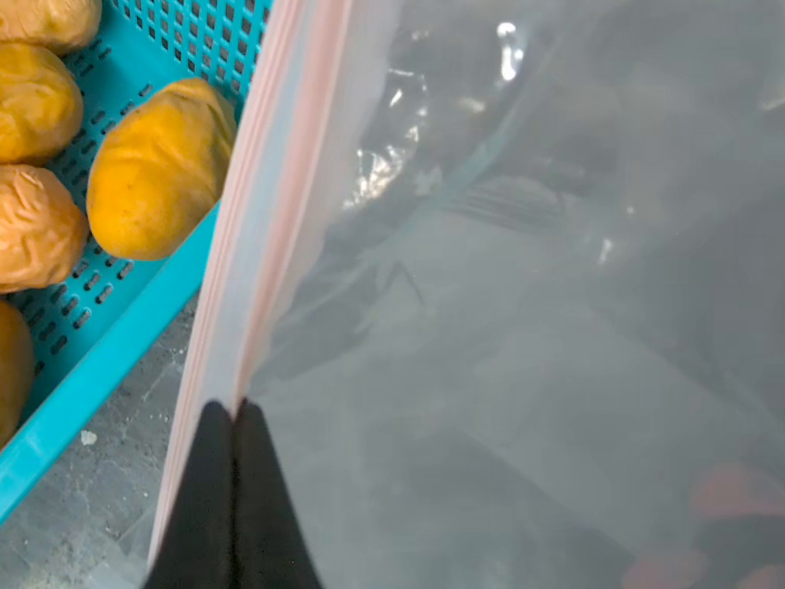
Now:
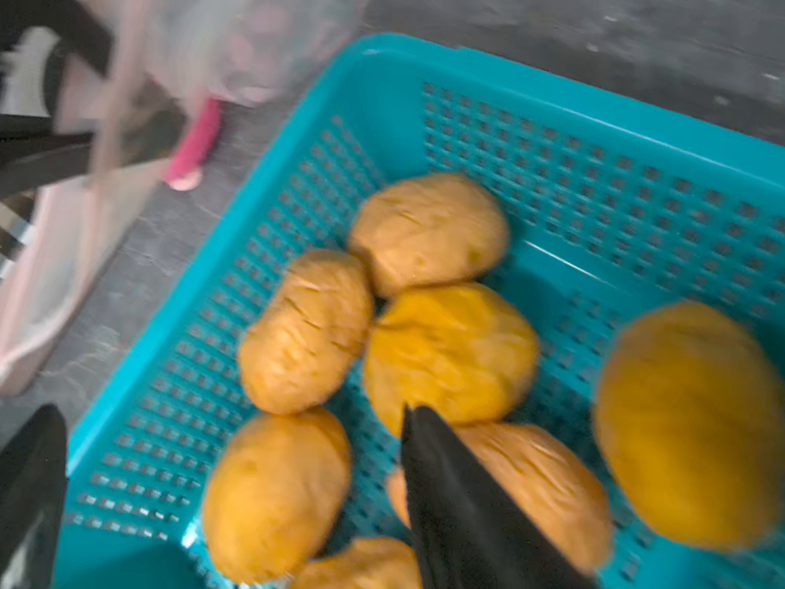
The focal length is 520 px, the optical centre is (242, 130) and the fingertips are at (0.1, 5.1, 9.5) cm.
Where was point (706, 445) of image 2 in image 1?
[144, 172]
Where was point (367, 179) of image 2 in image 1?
out of view
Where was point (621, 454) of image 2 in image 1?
[93, 186]
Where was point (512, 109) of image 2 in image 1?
out of view
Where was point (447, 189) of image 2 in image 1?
out of view
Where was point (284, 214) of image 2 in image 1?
out of view
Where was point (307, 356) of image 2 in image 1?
out of view
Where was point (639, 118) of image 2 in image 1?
out of view
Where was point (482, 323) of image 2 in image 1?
[20, 72]
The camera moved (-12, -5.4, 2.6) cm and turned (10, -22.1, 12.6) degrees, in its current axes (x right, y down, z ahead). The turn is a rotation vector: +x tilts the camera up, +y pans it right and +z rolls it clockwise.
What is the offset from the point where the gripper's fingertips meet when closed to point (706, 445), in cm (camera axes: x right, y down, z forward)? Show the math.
Same point in image 1: (144, 172)
Lens distortion: small
Without the rotation = (144, 172) rotated by (-10, 22.1, -12.6) degrees = (369, 265)
Shift in x = 369 - 706 = -337 px
Pixels from centre = 369 - 242 = 127 px
Depth = (focal length × move right - pixels from centre × move ahead) / shift = (520 × (-12) - 127 × 2.6) / (-337) = (-6240 - 330.2) / (-337) = -6570.2 / (-337) = 19.5 cm
Right of the camera ≈ 17.5 cm
Down from the camera ≈ 11.0 cm
From the fingertips = (right, down, depth) - fingertips = (17.5, 11.0, 19.5) - (0.1, 5.1, 9.5) = (17.4, 5.9, 10.0) cm
Between the fingers? no
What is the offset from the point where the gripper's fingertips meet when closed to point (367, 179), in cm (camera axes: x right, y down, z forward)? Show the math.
Same point in image 1: out of view, so can't triangulate
Depth ≈ 34.1 cm
Right of the camera ≈ 8.2 cm
Down from the camera ≈ 3.0 cm
From the fingertips = (right, down, depth) - fingertips = (8.2, 3.0, 34.1) - (0.1, 5.1, 9.5) = (8.1, -2.1, 24.6) cm
Between the fingers? no
